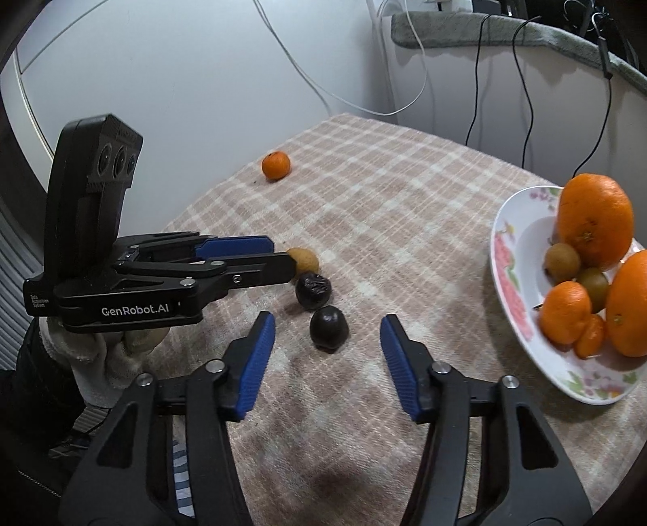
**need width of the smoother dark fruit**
0.9 in

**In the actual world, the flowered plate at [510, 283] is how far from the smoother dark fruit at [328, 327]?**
Close to 4.5 in.

